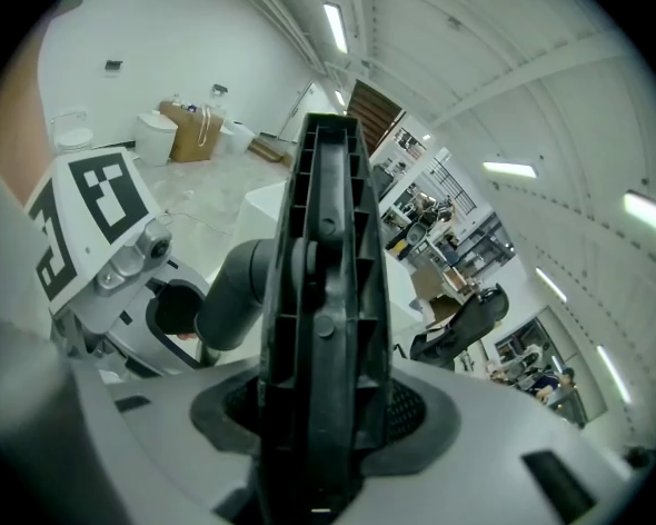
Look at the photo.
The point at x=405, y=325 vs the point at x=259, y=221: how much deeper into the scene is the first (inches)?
Around 9.1 inches deeper.

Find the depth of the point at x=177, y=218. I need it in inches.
It's roughly 43.2 inches from the lens.

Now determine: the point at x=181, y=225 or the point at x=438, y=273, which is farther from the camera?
The point at x=438, y=273.

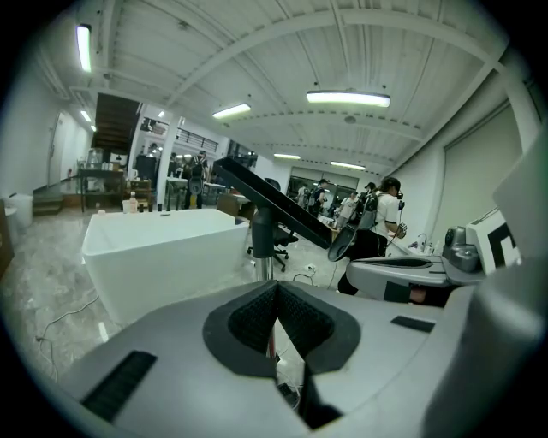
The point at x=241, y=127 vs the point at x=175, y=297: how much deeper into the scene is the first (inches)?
Around 103.7 inches deeper.

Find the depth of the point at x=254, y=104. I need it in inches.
It's roughly 94.2 inches from the lens.

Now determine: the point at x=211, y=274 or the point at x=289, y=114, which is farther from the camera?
The point at x=289, y=114.

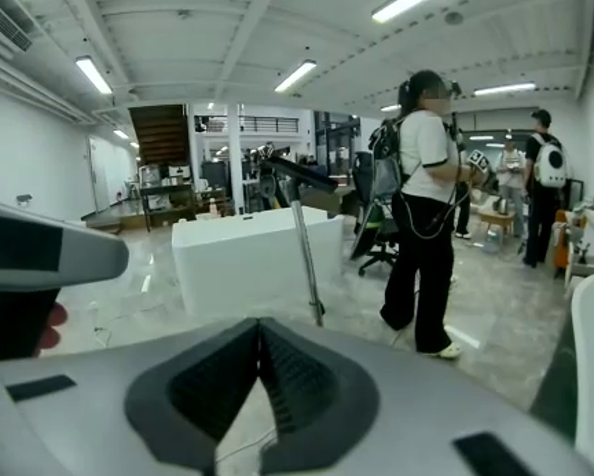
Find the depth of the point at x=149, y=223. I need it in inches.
It's roughly 134.9 inches from the lens.

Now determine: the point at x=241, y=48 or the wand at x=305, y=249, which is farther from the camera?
The point at x=241, y=48.

